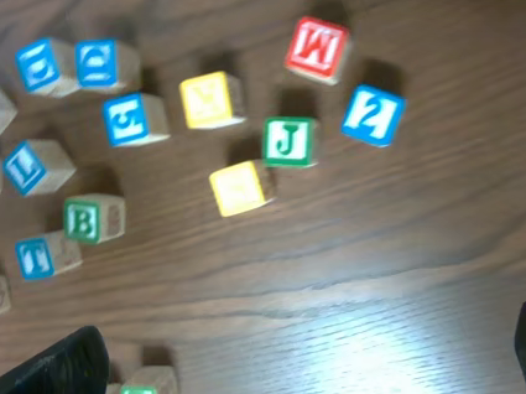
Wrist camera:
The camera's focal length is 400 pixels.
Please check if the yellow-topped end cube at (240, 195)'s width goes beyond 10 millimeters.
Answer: yep
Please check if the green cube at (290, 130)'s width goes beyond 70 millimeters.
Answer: nope
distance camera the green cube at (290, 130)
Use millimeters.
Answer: 249 millimeters
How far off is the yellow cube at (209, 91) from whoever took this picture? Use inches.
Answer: 10.1 inches
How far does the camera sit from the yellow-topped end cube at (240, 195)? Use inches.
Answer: 10.3 inches
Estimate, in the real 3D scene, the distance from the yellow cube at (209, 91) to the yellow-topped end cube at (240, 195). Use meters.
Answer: 0.069 meters
